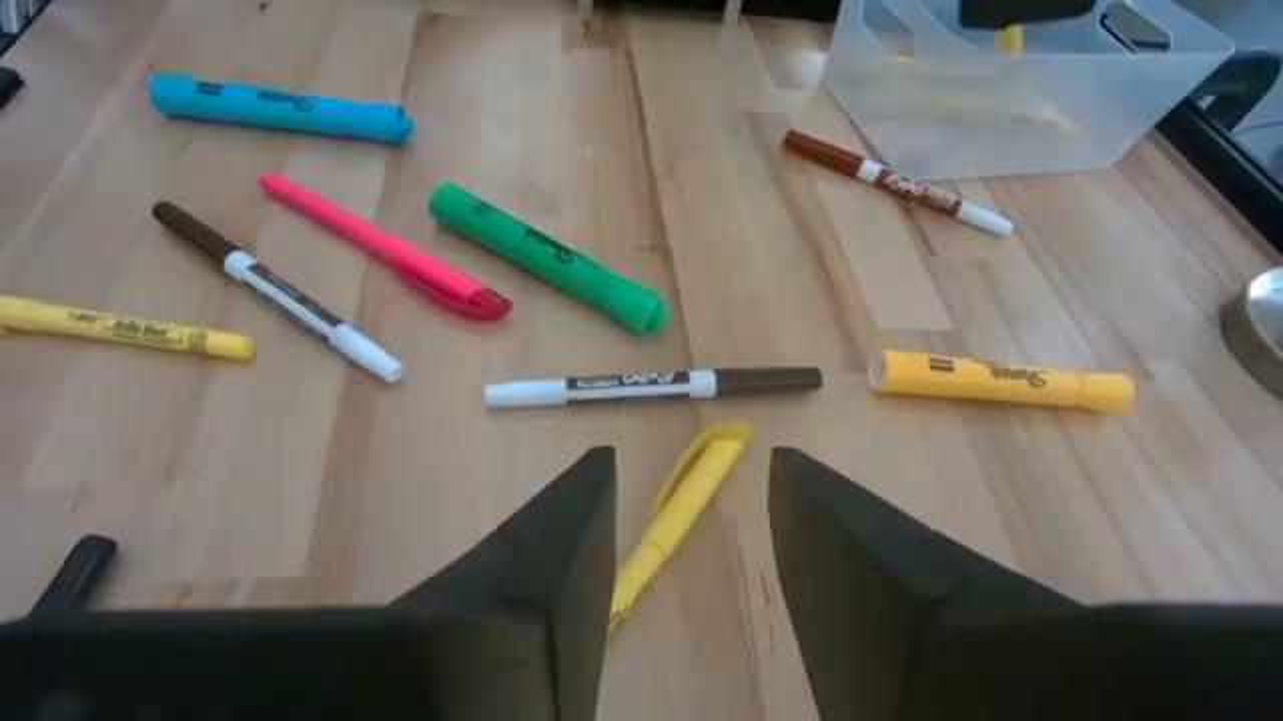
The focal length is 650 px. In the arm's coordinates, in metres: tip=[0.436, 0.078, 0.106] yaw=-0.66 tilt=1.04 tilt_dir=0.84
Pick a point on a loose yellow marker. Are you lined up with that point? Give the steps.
Loose yellow marker: pixel (678, 507)
Spot straight below the gripper: (619, 660)
Gap right in the picture: about 0.018 m
Gap up in the picture: about 0.048 m
Picture right, in the arm's axes = (cos(yaw), sin(yaw)) = (cos(-0.66), sin(-0.66)) = (0.790, -0.613)
Picture up, in the arm's axes = (-sin(yaw), cos(yaw)) = (0.613, 0.790)
Move = gap right * picture right + gap up * picture up = 0.018 * (0.790, -0.613) + 0.048 * (0.613, 0.790) = (0.044, 0.027) m
New position = tip + move = (0.436, 0.078) + (0.044, 0.027) = (0.480, 0.105) m
Distance to move = sqrt(0.044^2 + 0.027^2) = 0.052 m
Lined up (within 0.02 m)? 0.052 >= 0.02, so no
